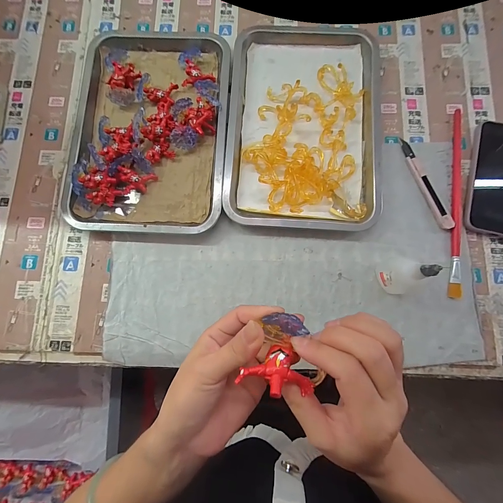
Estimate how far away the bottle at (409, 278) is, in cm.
30.2
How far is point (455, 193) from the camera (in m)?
0.35
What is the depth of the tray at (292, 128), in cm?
37.8
